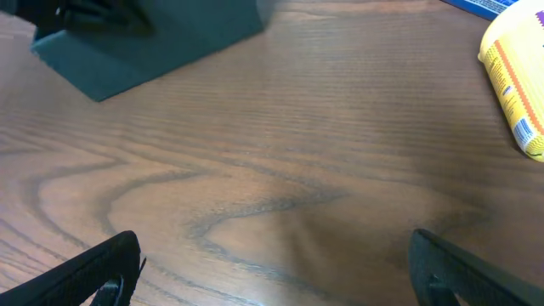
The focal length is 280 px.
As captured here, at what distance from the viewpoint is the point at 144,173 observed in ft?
0.774

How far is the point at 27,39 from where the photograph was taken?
41.1cm

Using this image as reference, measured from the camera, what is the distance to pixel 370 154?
19.3 centimetres

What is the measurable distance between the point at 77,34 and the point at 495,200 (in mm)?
337

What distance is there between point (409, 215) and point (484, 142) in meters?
0.071

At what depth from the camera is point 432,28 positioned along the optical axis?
23.2 cm

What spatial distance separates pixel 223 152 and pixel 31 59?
358 mm

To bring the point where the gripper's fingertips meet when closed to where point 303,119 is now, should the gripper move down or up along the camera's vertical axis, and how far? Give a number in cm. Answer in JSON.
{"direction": "up", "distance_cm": 6.1}

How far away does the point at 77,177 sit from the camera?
0.254 metres

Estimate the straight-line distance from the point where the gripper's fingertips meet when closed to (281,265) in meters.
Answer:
0.087

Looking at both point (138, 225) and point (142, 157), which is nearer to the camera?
point (138, 225)

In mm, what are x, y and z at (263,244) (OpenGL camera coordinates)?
(-4, -61, -183)

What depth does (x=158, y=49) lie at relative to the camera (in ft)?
0.877

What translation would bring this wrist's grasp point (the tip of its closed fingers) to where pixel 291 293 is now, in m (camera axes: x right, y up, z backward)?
(0.014, -0.050, -0.070)

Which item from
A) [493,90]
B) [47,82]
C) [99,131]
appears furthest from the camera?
[47,82]

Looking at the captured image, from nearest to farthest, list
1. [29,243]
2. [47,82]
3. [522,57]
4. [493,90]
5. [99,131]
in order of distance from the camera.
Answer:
[522,57] → [493,90] → [29,243] → [99,131] → [47,82]

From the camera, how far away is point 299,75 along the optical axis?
244mm

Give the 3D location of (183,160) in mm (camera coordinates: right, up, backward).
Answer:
(-73, -7, -232)

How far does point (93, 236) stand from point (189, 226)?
0.086 metres

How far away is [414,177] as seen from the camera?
0.179m

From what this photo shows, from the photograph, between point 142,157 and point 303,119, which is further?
point 142,157

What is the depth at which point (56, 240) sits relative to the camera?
0.226 metres

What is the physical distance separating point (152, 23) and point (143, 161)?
0.125m

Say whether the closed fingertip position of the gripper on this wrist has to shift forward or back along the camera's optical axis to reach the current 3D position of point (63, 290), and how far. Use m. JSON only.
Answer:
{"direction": "back", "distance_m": 0.031}

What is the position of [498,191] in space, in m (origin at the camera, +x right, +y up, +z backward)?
(0.136, -0.024, -0.162)

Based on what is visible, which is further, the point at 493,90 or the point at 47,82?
the point at 47,82
